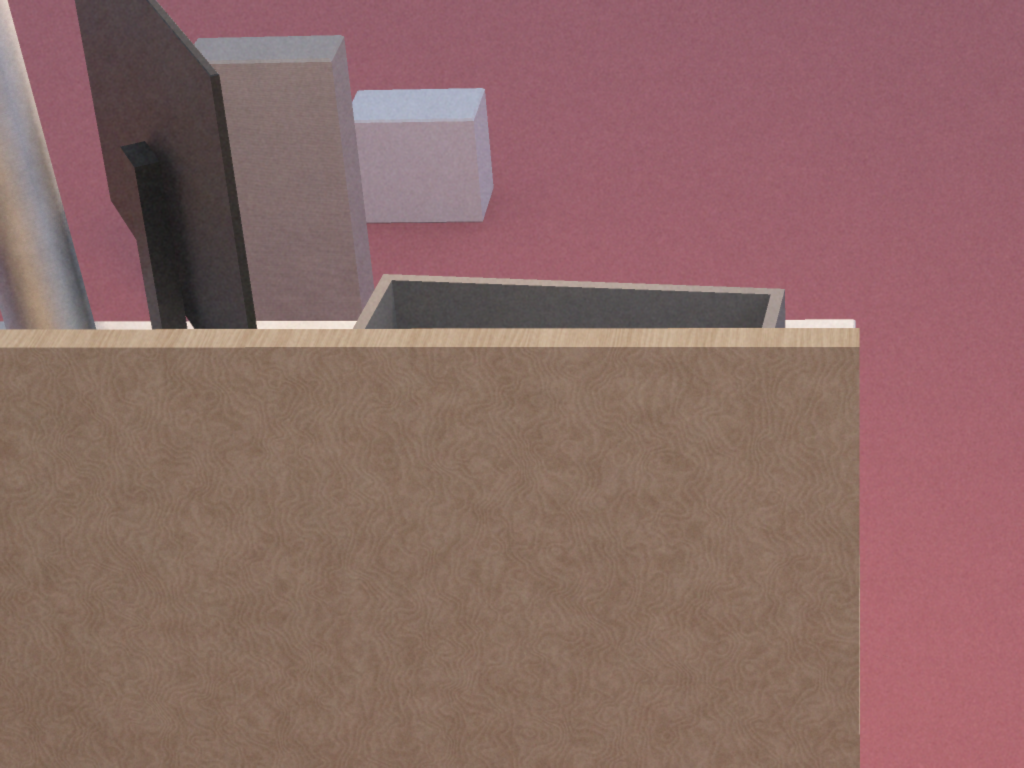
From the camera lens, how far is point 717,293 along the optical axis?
2.241 meters

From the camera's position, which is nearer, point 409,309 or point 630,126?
point 409,309

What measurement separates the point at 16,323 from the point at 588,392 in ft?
2.851

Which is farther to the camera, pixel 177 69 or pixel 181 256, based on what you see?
pixel 181 256

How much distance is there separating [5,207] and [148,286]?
377 millimetres

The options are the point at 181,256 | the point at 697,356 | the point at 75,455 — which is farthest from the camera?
the point at 181,256

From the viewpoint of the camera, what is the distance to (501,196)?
427.0cm

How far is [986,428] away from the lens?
3.460 meters

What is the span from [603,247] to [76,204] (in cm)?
103.1

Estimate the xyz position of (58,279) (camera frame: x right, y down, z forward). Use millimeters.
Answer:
(-382, -88, 1965)

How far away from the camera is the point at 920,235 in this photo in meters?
4.011

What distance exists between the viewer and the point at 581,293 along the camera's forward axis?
7.459ft

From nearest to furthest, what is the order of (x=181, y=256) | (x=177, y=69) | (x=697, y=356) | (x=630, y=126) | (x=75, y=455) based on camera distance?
1. (x=697, y=356)
2. (x=75, y=455)
3. (x=177, y=69)
4. (x=181, y=256)
5. (x=630, y=126)

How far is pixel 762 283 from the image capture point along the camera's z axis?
3904 mm

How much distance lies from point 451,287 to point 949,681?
3.311ft

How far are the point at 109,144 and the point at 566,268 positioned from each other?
1.628 metres

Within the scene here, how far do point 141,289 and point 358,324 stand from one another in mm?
1889

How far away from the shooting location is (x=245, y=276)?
2010mm

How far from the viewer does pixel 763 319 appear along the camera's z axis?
224.4cm

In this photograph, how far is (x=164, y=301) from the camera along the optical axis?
2.280m

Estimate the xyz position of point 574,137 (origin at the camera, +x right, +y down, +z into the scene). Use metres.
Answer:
(0.120, -0.472, 4.470)

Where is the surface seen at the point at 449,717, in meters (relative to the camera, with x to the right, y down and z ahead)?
(-0.037, 0.195, 1.365)

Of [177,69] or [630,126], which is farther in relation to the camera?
[630,126]
